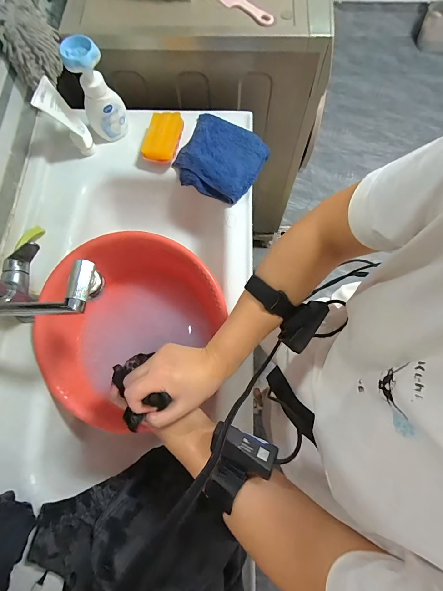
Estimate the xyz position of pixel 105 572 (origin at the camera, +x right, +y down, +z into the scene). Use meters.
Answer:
(-0.166, 0.396, 0.425)

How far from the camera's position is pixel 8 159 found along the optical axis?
0.614 meters

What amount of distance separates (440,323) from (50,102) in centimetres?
72.8

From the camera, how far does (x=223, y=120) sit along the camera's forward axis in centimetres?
68.9

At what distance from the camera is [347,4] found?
1.536m

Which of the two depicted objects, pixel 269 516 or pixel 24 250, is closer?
pixel 269 516

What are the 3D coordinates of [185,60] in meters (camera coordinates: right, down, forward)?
(-0.082, -0.541, 0.683)

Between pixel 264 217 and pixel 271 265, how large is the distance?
1.045 meters

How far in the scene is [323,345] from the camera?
429mm

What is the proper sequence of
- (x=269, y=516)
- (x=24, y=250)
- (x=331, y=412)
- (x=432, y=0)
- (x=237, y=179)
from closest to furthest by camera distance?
(x=269, y=516) → (x=331, y=412) → (x=24, y=250) → (x=237, y=179) → (x=432, y=0)

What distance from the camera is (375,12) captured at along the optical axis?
158.5cm

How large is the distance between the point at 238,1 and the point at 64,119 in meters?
0.456

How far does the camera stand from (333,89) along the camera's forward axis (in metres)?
1.764

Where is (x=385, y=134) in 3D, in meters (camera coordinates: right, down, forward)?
(0.944, -0.923, 1.704)

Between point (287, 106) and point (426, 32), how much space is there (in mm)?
1566

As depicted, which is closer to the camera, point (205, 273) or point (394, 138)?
point (205, 273)

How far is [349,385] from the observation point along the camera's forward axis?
326mm

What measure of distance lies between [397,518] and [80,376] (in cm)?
54.6

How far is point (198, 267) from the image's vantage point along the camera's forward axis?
1.805 feet

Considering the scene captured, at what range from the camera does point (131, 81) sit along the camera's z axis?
2.391 feet

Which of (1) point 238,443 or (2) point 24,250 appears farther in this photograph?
(2) point 24,250

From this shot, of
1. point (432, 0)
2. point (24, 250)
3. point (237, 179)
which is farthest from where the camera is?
point (432, 0)

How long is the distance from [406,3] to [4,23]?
78.36 inches
